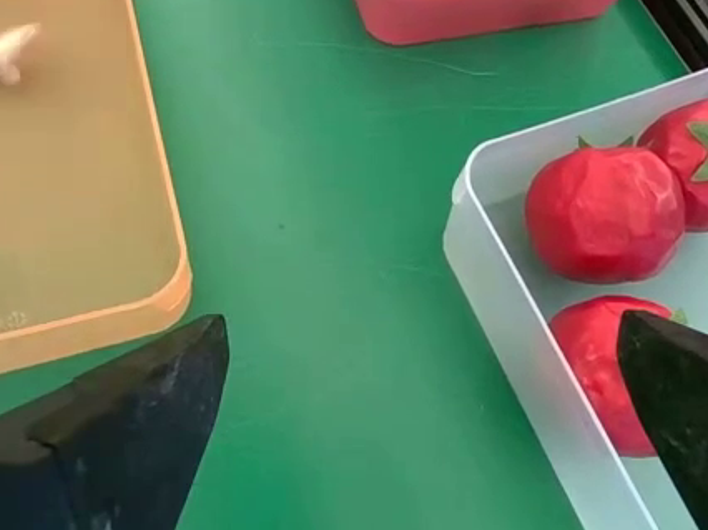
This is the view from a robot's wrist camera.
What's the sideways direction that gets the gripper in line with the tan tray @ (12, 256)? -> Left.
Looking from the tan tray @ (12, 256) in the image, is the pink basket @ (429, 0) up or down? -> Up.
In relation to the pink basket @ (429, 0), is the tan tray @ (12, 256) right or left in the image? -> Left.
